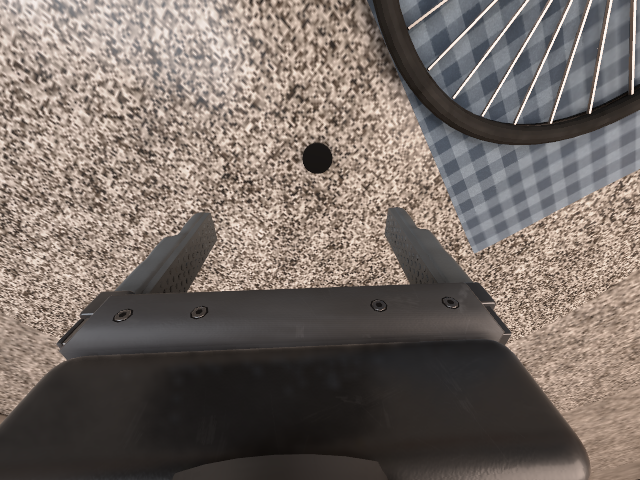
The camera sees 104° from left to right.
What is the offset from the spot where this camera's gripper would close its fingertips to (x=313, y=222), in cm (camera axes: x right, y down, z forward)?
(-0.2, -2.7, 38.0)

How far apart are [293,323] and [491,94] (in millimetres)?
540

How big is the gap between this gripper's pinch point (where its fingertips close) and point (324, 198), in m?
0.36

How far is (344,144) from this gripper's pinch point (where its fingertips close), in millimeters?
345

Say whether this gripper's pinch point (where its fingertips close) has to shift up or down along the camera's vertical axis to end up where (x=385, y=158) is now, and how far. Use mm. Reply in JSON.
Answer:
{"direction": "up", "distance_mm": 144}

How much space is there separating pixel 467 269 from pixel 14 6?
0.93m

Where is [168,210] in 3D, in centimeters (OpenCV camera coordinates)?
(-31.1, -6.1, 51.5)

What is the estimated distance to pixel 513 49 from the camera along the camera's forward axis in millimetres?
395

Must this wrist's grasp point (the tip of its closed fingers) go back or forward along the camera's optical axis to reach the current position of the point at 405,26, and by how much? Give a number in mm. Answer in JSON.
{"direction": "forward", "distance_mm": 188}

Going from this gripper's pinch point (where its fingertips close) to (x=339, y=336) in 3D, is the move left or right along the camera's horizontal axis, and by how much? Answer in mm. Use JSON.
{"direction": "right", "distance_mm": 17}

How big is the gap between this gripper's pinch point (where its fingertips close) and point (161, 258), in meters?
0.08

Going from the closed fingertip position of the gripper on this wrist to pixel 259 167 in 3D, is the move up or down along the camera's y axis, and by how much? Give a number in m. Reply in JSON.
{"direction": "up", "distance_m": 0.127}

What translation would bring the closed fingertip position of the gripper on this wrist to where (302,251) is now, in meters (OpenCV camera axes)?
(-0.028, 0.037, 0.419)

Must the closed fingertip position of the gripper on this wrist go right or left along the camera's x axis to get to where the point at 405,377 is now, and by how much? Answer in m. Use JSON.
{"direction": "right", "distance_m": 0.030}

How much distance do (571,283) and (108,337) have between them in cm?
95.3

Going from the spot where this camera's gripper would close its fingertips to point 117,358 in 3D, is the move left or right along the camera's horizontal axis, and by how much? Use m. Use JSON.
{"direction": "left", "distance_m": 0.035}

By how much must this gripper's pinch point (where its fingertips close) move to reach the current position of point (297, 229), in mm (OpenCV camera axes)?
(-37, -12, 388)

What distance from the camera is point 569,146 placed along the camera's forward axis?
478 mm

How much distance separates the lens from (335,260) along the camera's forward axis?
0.60 meters

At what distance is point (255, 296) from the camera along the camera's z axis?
7.5 cm
